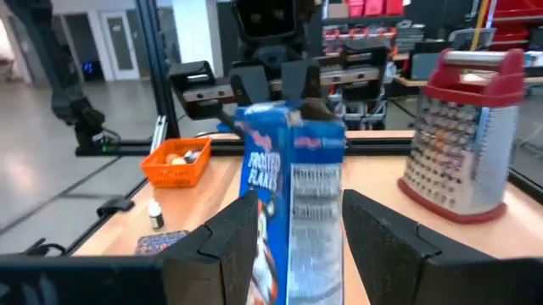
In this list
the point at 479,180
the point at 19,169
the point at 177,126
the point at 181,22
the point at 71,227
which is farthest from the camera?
the point at 181,22

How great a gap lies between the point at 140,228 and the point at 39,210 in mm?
2211

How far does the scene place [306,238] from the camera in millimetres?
125

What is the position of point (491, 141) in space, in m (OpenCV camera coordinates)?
(0.302, -0.017, 0.376)

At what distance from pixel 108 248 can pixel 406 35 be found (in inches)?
181.42

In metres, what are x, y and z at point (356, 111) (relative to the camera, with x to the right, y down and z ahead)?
(0.675, -0.344, 2.218)

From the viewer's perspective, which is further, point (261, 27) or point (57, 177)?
point (57, 177)

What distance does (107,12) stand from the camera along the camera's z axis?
4.716 metres

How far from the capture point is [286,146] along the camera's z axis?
0.124 m

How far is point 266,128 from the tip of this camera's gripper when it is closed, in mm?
43

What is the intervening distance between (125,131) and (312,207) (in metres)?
3.715

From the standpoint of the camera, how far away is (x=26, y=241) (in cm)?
169.7

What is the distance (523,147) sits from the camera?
105.26 inches

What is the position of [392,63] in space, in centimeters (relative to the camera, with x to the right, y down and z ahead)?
(89.5, -68.3, 205.0)

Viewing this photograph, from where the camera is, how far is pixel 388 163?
0.615 metres

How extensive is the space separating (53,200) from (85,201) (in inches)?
9.93

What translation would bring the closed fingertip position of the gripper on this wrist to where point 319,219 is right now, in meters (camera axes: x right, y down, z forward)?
(0.010, 0.012, 0.015)

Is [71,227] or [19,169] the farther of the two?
[19,169]

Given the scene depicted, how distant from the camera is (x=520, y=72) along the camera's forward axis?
350 millimetres

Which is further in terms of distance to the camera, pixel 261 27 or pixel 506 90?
pixel 506 90

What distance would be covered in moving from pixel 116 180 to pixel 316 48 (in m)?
2.404

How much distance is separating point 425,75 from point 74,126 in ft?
6.834

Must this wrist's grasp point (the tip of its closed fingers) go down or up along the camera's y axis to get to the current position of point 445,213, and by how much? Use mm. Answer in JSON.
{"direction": "down", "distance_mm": 75}

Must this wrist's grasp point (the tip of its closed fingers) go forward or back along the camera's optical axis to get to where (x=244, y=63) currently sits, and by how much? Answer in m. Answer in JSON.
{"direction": "forward", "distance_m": 0.118}

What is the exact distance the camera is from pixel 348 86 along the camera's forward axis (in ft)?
0.816

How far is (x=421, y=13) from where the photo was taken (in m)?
4.148

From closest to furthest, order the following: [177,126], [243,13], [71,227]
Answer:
[243,13]
[177,126]
[71,227]
